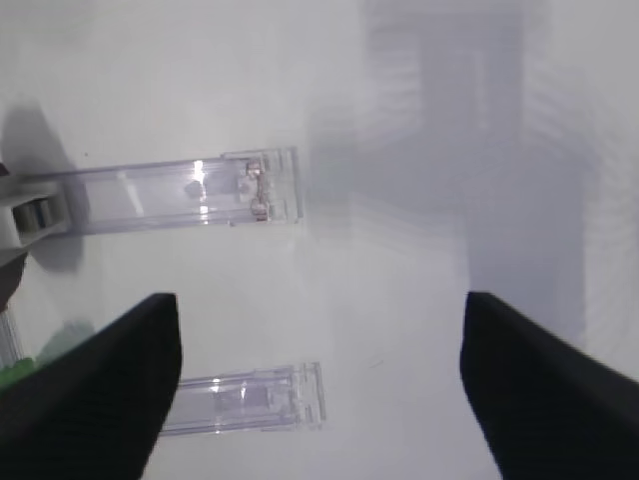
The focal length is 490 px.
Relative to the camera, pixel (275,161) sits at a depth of 24.7 centimetres.
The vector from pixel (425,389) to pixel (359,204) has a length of 11.7 centimetres.
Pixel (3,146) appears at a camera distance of 24.3 centimetres.
